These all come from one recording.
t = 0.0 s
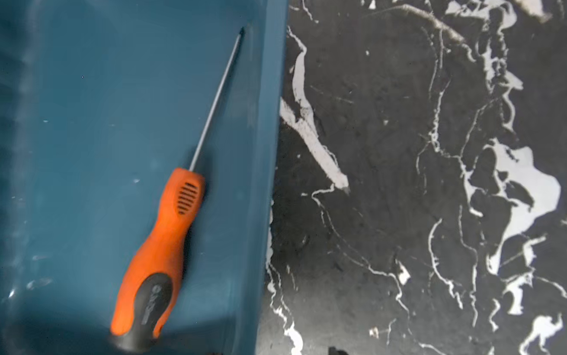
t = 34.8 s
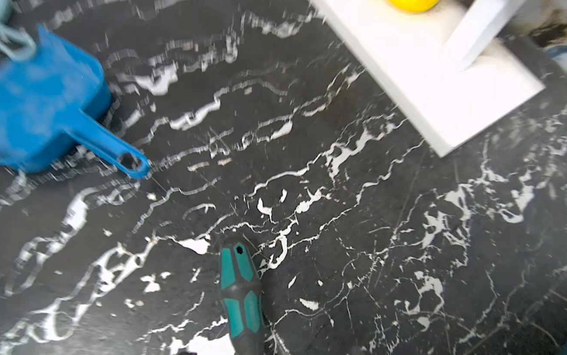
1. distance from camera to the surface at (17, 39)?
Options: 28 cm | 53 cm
28 cm
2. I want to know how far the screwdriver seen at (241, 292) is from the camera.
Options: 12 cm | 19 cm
19 cm
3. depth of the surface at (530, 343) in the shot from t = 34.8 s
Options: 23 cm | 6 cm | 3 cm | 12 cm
23 cm
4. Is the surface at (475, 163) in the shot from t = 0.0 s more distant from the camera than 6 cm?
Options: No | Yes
Yes
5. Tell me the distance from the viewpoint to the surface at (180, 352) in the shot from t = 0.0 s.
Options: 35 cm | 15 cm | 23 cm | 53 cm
15 cm
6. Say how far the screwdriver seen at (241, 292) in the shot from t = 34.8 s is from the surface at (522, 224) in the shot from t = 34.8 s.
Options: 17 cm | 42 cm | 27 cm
27 cm
